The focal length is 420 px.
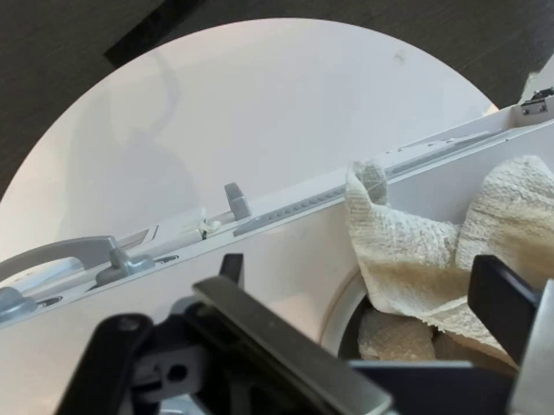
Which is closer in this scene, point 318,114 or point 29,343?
point 29,343

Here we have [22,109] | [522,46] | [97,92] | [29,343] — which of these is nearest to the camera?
[29,343]

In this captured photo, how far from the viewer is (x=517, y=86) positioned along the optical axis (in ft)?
5.034

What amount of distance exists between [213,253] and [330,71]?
523 millimetres

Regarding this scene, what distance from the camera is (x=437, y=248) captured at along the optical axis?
19.8cm

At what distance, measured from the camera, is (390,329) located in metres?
0.241

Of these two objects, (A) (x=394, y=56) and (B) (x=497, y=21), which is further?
(B) (x=497, y=21)

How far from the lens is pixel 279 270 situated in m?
0.221

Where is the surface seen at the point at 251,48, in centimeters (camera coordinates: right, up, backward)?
(-3.8, 24.3, -64.7)

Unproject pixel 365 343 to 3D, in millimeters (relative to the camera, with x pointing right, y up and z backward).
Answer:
(50, -78, -240)

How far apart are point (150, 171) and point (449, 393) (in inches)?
23.59

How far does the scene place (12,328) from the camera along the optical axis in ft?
0.673

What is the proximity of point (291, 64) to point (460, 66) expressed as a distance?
42.79 inches

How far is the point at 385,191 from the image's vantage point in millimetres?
218

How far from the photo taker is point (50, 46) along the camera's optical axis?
4.303 ft

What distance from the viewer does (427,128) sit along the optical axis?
2.274 feet

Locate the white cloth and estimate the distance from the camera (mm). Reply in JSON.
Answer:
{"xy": [526, 225], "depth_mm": 197}

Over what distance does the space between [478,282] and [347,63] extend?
575 millimetres
